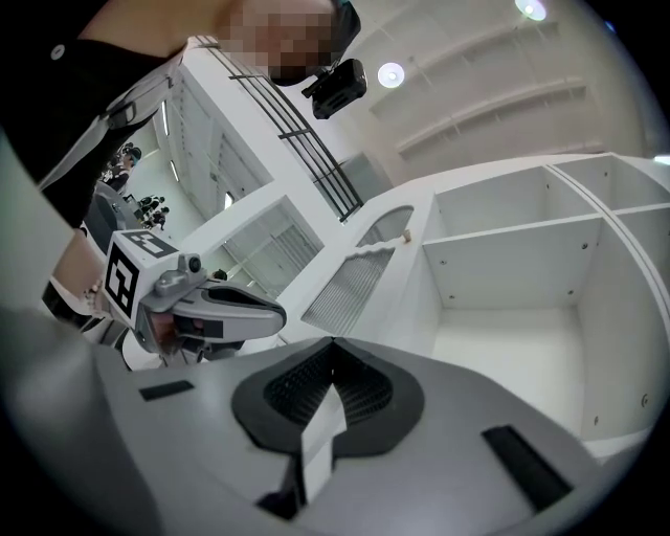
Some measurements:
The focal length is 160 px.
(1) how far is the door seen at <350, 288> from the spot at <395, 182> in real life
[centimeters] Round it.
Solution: My estimate is 391 cm.
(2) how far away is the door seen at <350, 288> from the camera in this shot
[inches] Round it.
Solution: The door seen at <350, 288> sits about 14 in away.
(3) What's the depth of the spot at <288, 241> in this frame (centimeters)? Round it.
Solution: About 252 cm from the camera.
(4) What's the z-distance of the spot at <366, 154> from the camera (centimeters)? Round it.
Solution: Estimated at 313 cm.
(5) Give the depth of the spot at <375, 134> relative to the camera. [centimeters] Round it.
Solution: About 318 cm.
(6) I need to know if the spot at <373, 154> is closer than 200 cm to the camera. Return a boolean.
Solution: false
